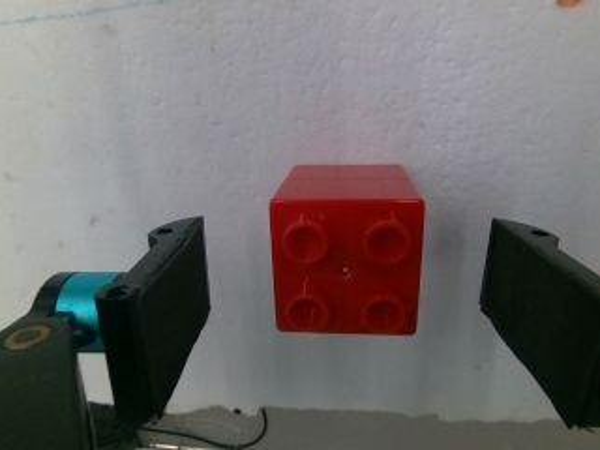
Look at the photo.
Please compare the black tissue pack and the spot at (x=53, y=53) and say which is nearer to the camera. no black tissue pack in this image
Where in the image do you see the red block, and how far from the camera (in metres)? (x=347, y=250), 0.081m
